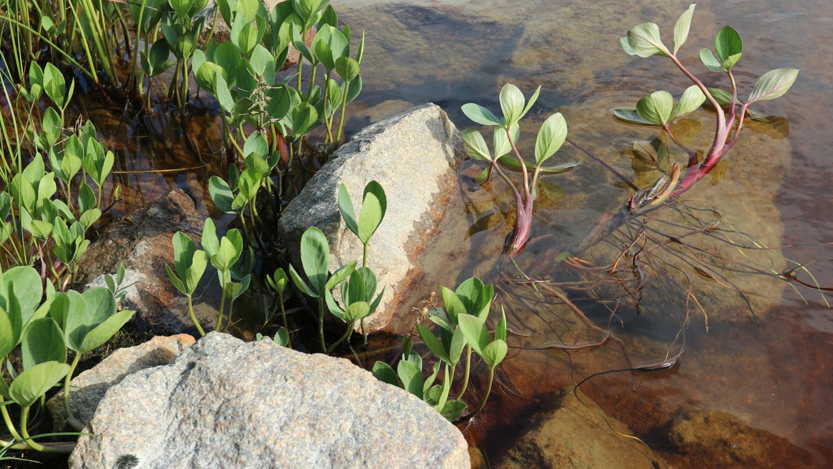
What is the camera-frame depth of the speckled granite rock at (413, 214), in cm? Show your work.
Edge pixels: (438, 105), (295, 264)
Real span across the line of sight ~ 22.3 cm
Span in pixels = sqrt((438 - 295)**2 + (264 - 105)**2) = 214 px
Focal length ~ 1910 px
Distance = focal length * real span / span in pixels = 1910 * 22.3 / 214 = 199.0 cm
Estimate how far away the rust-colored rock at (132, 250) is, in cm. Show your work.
Edge pixels: (174, 189), (174, 332)
Real span across the line of sight ~ 14.7 cm
Span in pixels = 332 - 189 = 143 px
Distance = focal length * real span / span in pixels = 1910 * 14.7 / 143 = 196.3 cm
